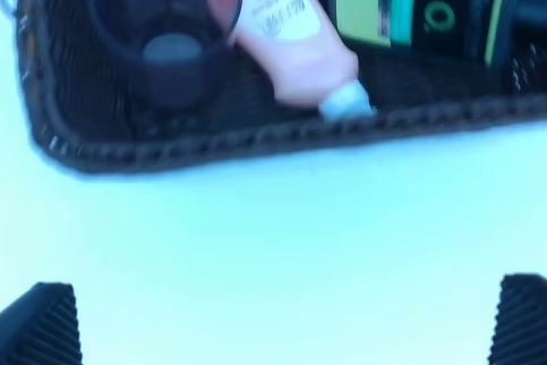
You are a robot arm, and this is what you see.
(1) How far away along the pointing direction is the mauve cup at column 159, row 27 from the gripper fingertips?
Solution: 0.295 meters
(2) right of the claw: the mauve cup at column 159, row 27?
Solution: Nope
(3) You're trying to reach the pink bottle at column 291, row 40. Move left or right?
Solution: Right
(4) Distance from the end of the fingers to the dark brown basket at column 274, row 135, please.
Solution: 0.186 meters
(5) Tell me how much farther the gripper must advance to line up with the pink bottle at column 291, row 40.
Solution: 0.257 meters
